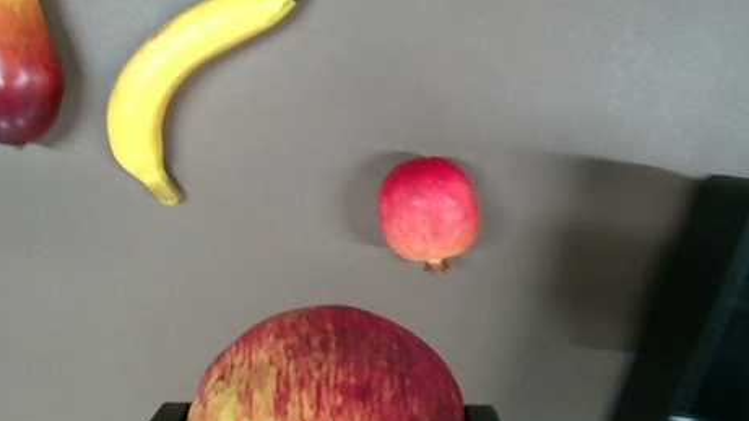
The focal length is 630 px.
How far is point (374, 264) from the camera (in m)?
0.520
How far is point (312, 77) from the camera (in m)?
0.485
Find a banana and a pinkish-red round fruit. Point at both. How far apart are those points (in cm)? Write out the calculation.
Banana: at (251, 7), depth ≈ 43.9 cm
Pinkish-red round fruit: at (428, 197), depth ≈ 43.7 cm
Offset in the image plane ≈ 18.1 cm
Depth offset = 43.9 - 43.7 = 0.2 cm
Distance = √(offset in the image plane² + depth offset²) = √(18.1² + 0.2²) = 18.1 cm
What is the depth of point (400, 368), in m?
0.143
